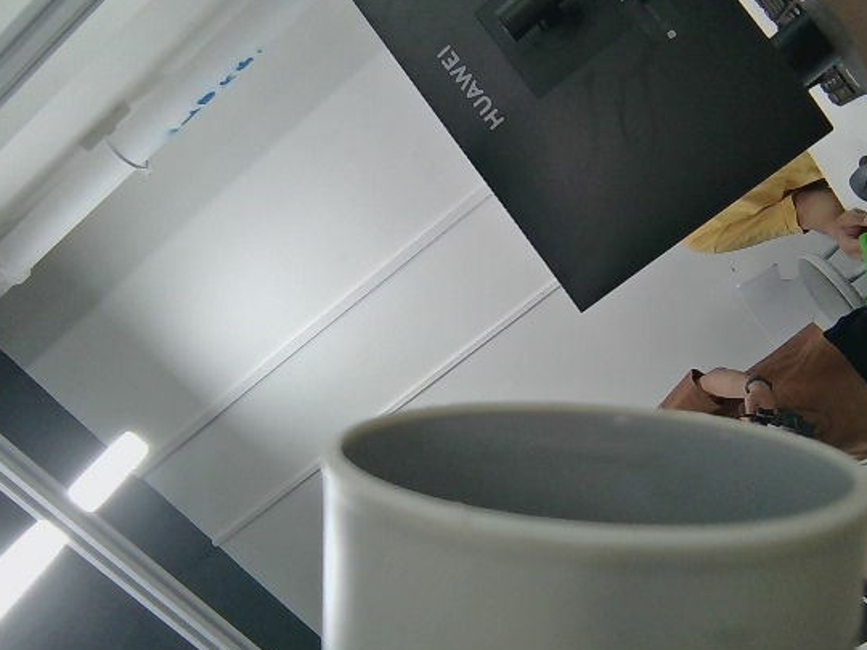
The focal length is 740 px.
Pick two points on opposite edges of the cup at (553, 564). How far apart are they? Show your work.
True span ~ 8.2 cm
Endpoints: (323, 564), (864, 564)
Span in pixels = 864 - 323 = 541 px
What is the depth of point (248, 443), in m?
2.938
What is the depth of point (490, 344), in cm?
282.4
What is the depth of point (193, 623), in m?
0.875
